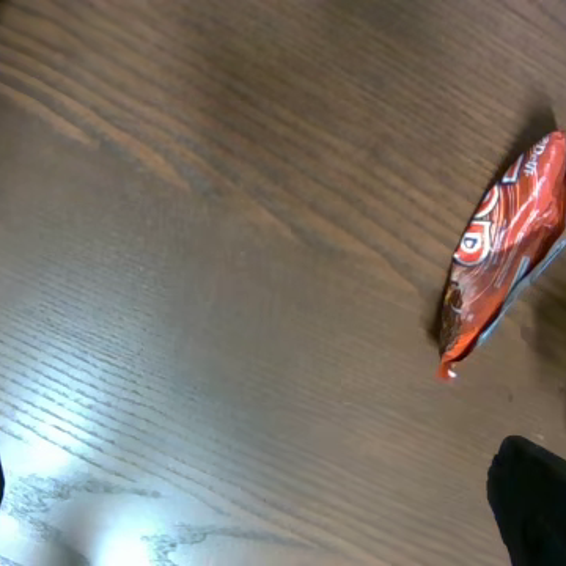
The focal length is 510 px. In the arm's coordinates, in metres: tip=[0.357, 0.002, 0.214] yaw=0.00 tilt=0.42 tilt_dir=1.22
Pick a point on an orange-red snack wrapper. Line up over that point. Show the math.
Orange-red snack wrapper: at (525, 220)
Where the gripper would land: (187, 315)
Gap right in the image ≈ 0.206 m
Gap up in the image ≈ 0.060 m
Image right, in the arm's axes = (cos(yaw), sin(yaw)) = (cos(0.00), sin(0.00)) = (1.000, 0.000)
Image up, in the arm's axes = (-sin(yaw), cos(yaw)) = (0.000, 1.000)
Move = gap right × image right + gap up × image up = 0.206 × (1.000, 0.000) + 0.060 × (0.000, 1.000) = (0.206, 0.060) m
New position = tip + move = (0.357, 0.002) + (0.206, 0.060) = (0.563, 0.062) m
Distance to move = √(0.206² + 0.060²) = 0.215 m
Lined up before moving (within 0.02 m)? 0.215 ≥ 0.02, so no
